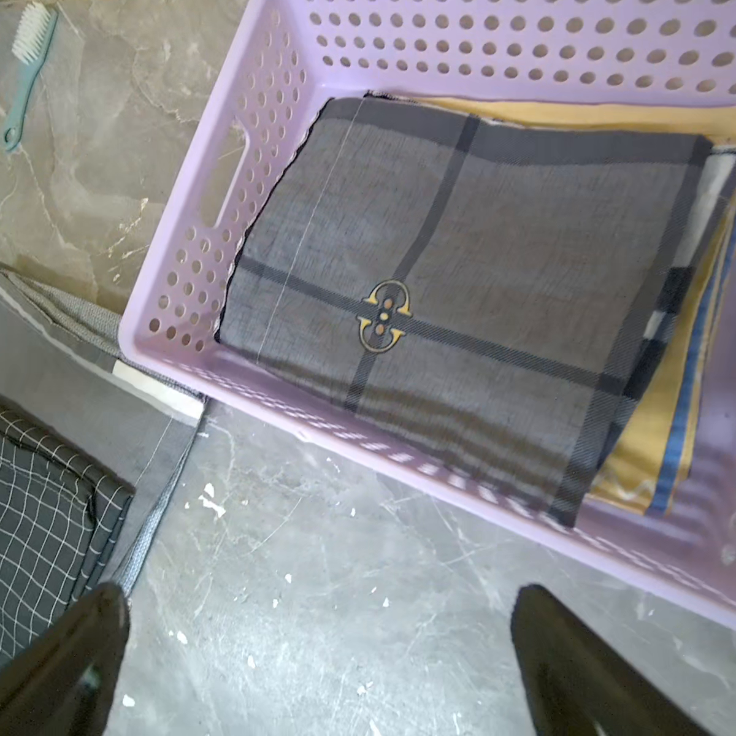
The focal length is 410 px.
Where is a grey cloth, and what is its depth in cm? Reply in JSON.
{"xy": [456, 256], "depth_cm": 23.9}
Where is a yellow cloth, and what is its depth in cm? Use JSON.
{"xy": [722, 124], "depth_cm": 23.0}
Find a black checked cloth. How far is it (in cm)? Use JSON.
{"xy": [15, 560], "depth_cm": 32.2}
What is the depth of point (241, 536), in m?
0.289
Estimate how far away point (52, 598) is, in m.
0.302
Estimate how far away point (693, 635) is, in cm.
20.8
